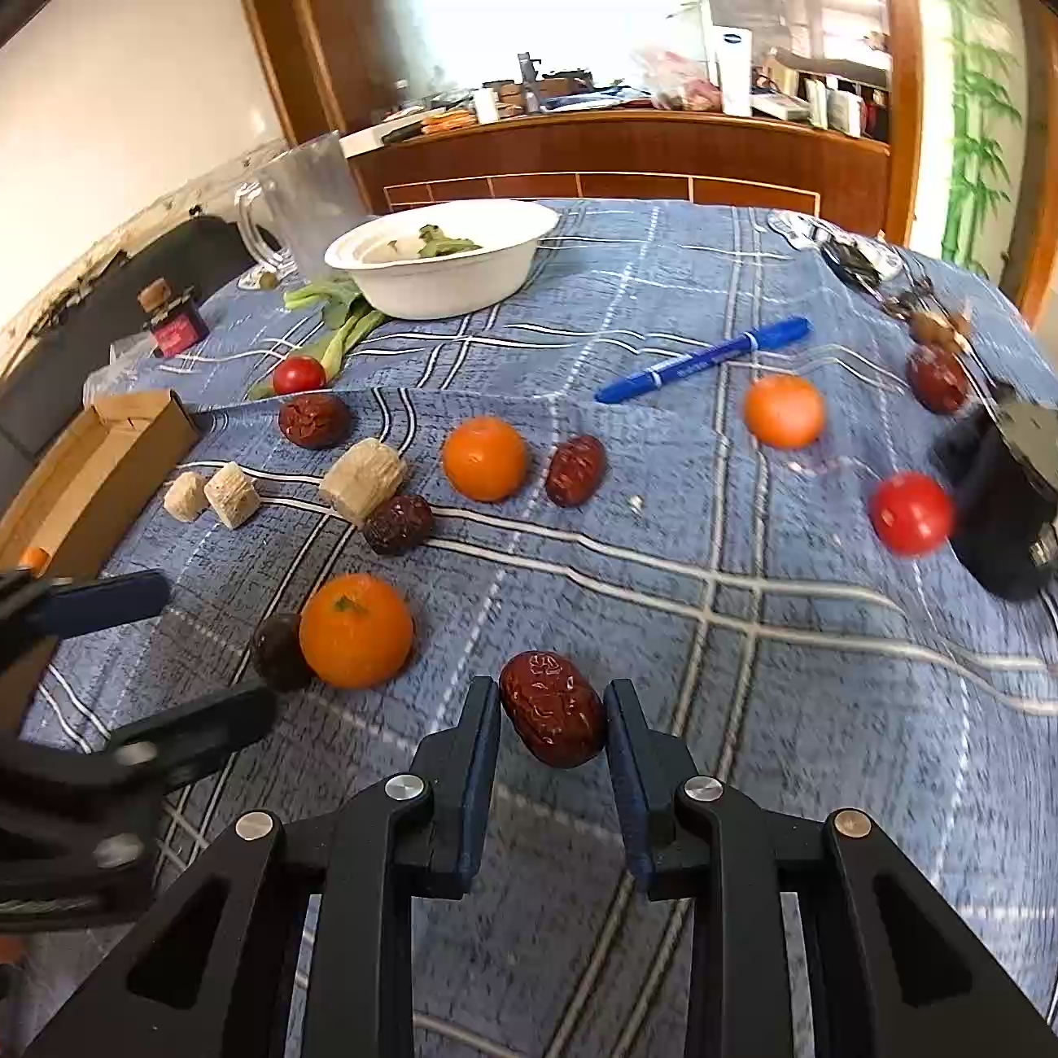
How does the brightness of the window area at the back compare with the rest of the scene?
Much brighter, looking overexposed
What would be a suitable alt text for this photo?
A black robotic gripper reaches over a table scattered with fruit, with a wrinkled red date between its jaws.
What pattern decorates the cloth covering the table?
The cloth has pale lines crossing each other in a plaid-like pattern.
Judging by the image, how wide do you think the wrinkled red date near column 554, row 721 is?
0.021 m.
